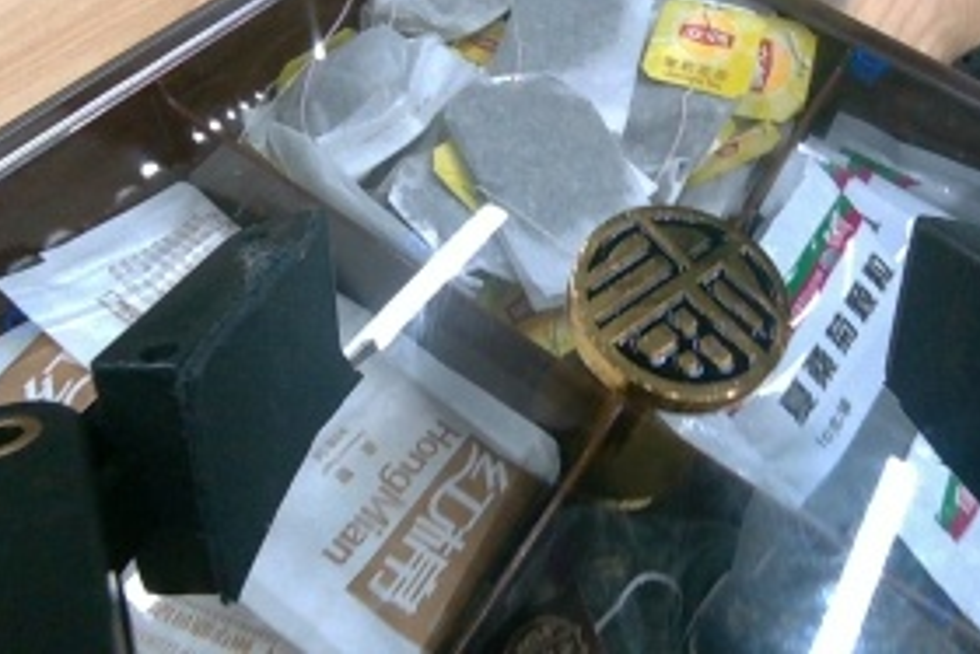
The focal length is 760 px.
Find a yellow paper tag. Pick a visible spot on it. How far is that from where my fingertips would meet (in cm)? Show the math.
Where the fingertips would meet: at (610, 285), depth ≈ 11.4 cm
Yellow paper tag: at (708, 33), depth ≈ 20.3 cm
Forward = object depth - fingertip depth = 20.3 - 11.4 = 8.9 cm
Right of the fingertips ≈ 3.4 cm
Down from the fingertips ≈ -6.2 cm
Distance = √(forward² + right² + down²) = √(8.9² + 3.4² + (-6.2)²) = 11.4 cm
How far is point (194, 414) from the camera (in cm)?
6.6
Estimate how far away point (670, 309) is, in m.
0.107
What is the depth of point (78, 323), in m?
0.155
